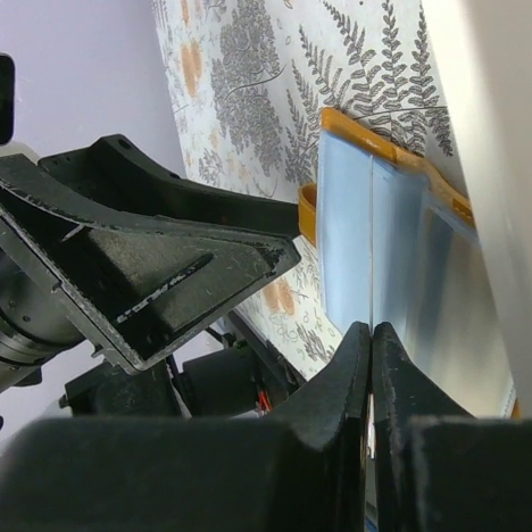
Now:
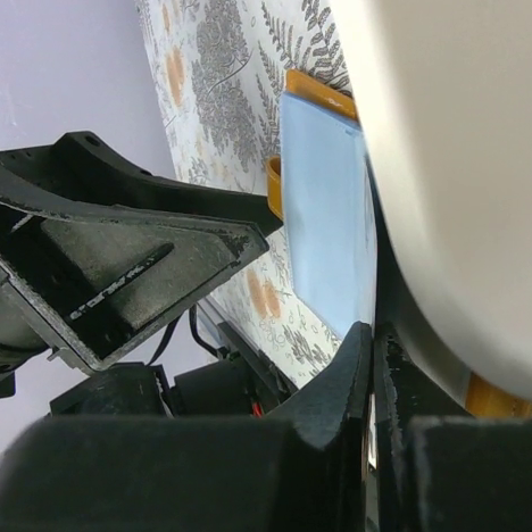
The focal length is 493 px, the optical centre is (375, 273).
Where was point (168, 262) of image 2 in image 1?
[208, 270]
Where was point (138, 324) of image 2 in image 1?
[176, 327]
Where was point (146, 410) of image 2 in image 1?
[155, 399]
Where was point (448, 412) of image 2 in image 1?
on the gripper
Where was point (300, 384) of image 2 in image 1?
[308, 379]
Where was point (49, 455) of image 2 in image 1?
on the gripper
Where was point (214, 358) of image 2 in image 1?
[221, 346]
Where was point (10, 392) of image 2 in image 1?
[37, 380]
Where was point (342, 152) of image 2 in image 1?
[382, 190]
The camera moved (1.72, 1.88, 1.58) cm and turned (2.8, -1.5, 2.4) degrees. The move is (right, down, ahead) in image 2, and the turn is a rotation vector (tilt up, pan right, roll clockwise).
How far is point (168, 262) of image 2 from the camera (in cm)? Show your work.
Match in image 1: (208, 270)
Lens distortion: small
With the camera's turn undone = (208, 270) rotated by (-2.8, 1.5, -2.4) degrees = (223, 301)
Parallax in x = 223 - 168 = 55 px
Pixels from centre = 223 - 375 = -152 px
Depth = (focal length · move right - pixels from centre · move ahead) / parallax = (493 · 1.72 - (-152) · 1.58) / 55 = (847.96 - (-240.16)) / 55 = 1088.12 / 55 = 19.8 cm
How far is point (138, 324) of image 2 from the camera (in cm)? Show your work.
Match in image 1: (176, 327)
Lens distortion: small
With the camera's turn undone = (176, 327) rotated by (-2.8, 1.5, -2.4) degrees = (192, 359)
Parallax in x = 192 - 138 = 54 px
Pixels from centre = 192 - 375 = -183 px
Depth = (focal length · move right - pixels from centre · move ahead) / parallax = (493 · 1.72 - (-183) · 1.58) / 54 = (847.96 - (-289.14)) / 54 = 1137.1 / 54 = 21.1 cm
